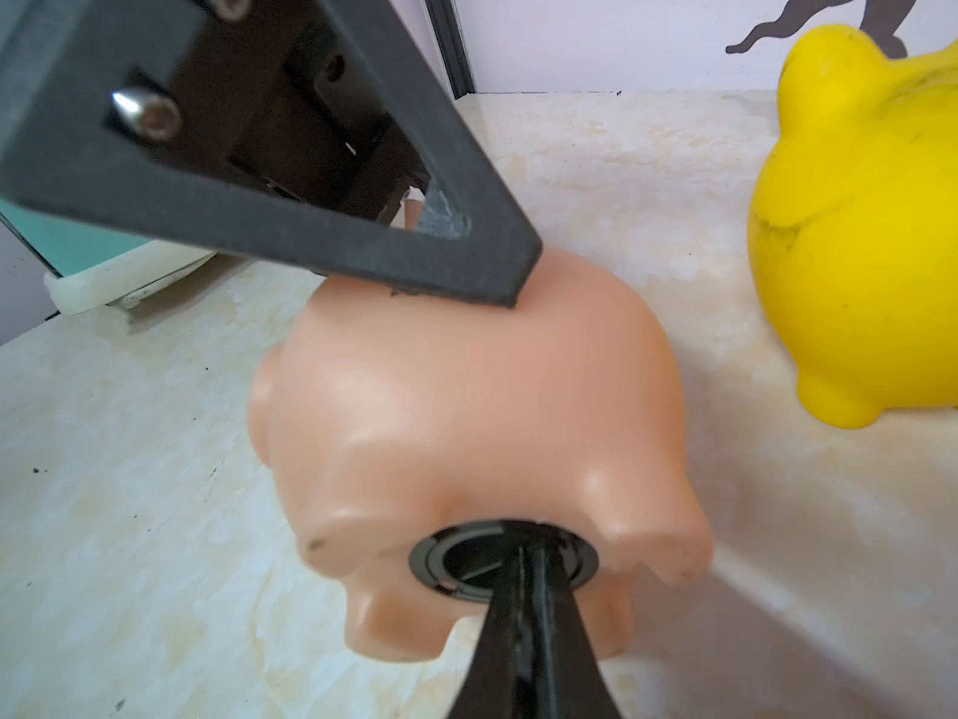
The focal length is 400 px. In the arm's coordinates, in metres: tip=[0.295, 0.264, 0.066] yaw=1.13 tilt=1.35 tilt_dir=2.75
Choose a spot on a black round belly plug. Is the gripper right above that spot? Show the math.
Black round belly plug: pixel (436, 561)
Where the gripper would land: (535, 576)
Error right in the picture ~ -0.019 m
Error up in the picture ~ -0.001 m
Picture right, in the arm's axes = (cos(yaw), sin(yaw)) = (cos(1.13), sin(1.13)) = (0.427, 0.904)
Picture up, in the arm's axes = (-sin(yaw), cos(yaw)) = (-0.904, 0.427)
Move = error right * picture right + error up * picture up = -0.019 * (0.427, 0.904) + (-0.001) * (-0.904, 0.427) = (-0.007, -0.018) m
Target = tip + move = (0.295, 0.264) + (-0.007, -0.018) = (0.288, 0.246) m
Distance to move = sqrt((-0.007)**2 + (-0.018)**2) = 0.019 m
Lined up (within 0.02 m)? 0.019 < 0.02, so yes
